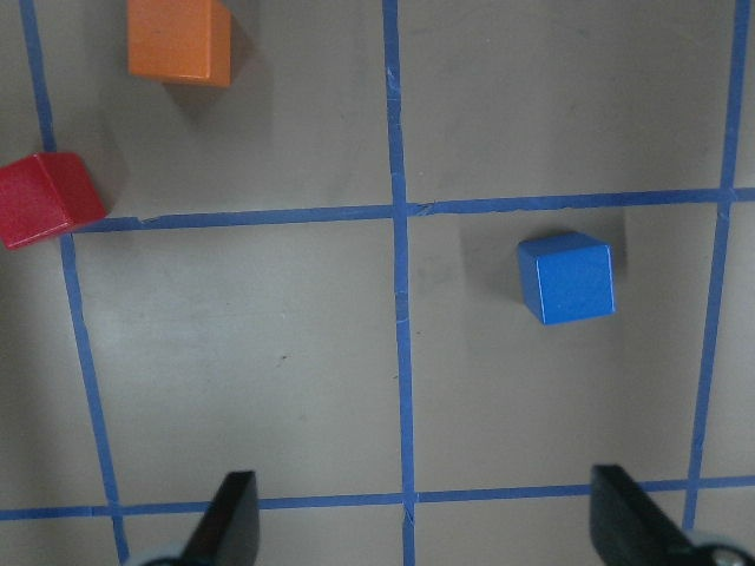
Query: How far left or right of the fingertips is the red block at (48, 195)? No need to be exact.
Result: 22 cm to the left
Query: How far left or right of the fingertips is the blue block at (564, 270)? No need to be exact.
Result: 11 cm to the right
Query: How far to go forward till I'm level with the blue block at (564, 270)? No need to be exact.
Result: roughly 20 cm
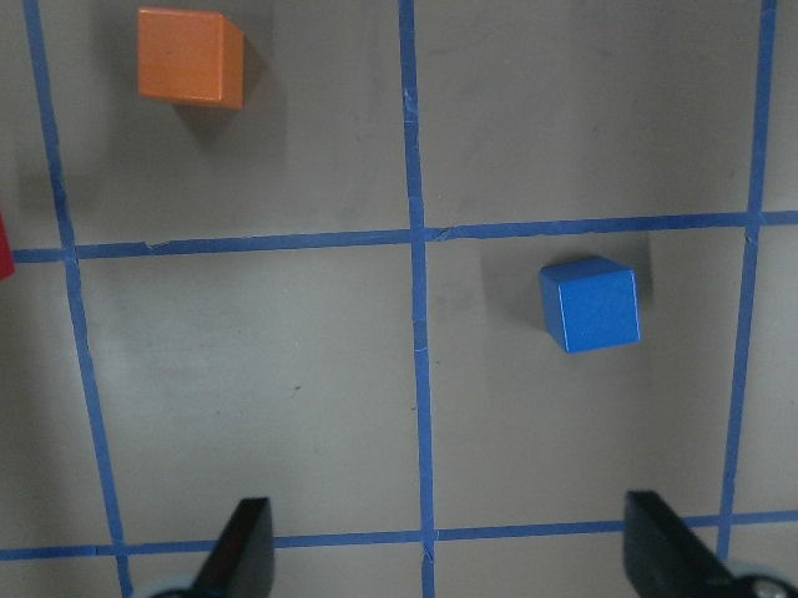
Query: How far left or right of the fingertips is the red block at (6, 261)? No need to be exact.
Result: 24 cm to the left
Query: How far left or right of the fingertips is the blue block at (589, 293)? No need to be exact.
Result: 11 cm to the right
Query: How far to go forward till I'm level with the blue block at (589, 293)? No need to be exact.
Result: roughly 21 cm
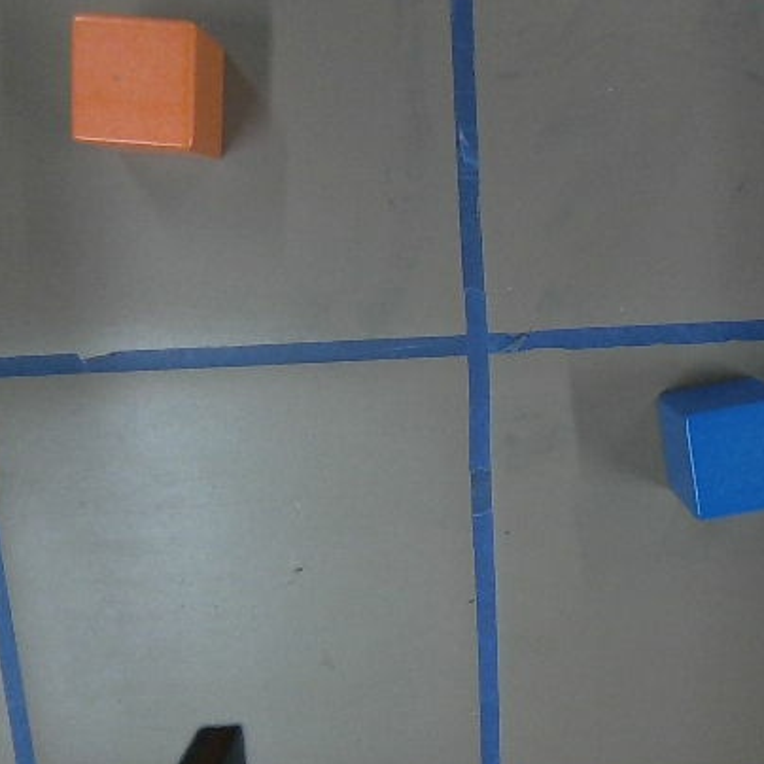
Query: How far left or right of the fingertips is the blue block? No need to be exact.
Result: 11 cm to the right
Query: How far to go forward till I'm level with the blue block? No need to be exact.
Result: roughly 22 cm
